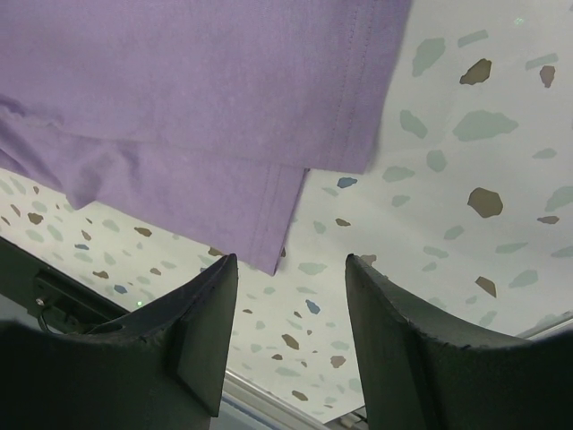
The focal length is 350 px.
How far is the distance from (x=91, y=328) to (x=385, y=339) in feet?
1.171

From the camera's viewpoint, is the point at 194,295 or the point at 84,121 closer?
the point at 194,295

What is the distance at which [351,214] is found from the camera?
8.09 inches

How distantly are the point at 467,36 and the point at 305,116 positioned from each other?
7.7cm

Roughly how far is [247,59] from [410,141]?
88 mm

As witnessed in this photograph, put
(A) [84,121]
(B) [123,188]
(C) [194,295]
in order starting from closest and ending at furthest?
(C) [194,295]
(A) [84,121]
(B) [123,188]

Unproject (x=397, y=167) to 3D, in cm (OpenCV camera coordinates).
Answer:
(5.3, -2.7, 18.0)

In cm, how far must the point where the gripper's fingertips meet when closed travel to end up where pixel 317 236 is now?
7.6

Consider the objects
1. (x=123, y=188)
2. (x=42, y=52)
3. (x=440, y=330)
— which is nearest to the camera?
(x=440, y=330)

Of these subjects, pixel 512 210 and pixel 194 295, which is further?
pixel 512 210

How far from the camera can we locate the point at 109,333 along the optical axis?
6.8 centimetres

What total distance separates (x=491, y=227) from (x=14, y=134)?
317 millimetres

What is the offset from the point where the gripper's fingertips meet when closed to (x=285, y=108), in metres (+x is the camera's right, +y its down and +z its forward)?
(-0.003, -0.074, 0.029)

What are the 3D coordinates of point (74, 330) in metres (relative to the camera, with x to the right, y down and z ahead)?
(-0.235, 0.117, 0.374)

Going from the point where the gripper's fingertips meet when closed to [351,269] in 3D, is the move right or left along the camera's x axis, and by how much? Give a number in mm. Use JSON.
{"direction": "right", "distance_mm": 24}

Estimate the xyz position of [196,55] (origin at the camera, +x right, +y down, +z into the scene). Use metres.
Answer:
(-0.049, -0.082, 0.175)

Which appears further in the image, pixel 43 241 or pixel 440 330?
pixel 43 241

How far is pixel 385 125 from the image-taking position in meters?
0.169

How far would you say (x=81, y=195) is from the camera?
261 millimetres

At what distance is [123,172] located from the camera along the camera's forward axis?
0.239 m

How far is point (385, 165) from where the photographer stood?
18.1 cm

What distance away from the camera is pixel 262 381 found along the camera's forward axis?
36.2 centimetres

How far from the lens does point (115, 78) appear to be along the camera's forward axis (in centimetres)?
19.7

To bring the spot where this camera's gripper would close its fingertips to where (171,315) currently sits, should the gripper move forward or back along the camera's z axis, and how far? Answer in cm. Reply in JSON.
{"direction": "back", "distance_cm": 6.6}

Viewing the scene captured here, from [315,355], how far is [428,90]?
23.4 centimetres

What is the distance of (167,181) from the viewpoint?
9.16 inches

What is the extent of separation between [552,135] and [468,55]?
5.1cm
